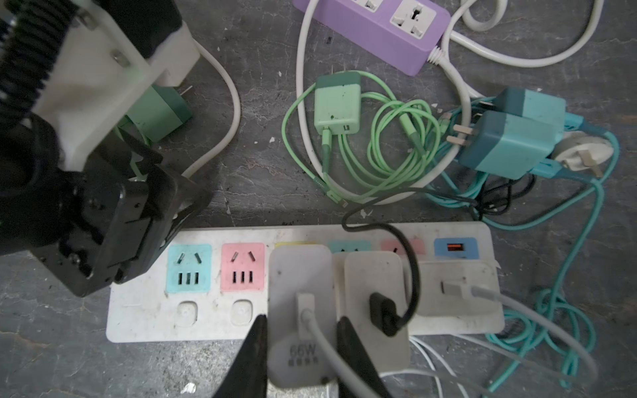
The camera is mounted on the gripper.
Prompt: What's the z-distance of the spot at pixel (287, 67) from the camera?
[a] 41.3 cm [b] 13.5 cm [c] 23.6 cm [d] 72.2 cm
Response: [c] 23.6 cm

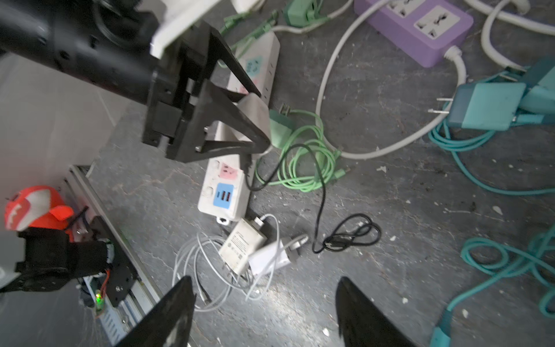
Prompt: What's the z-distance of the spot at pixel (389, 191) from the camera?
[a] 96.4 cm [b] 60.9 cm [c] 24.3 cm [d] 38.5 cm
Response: [c] 24.3 cm

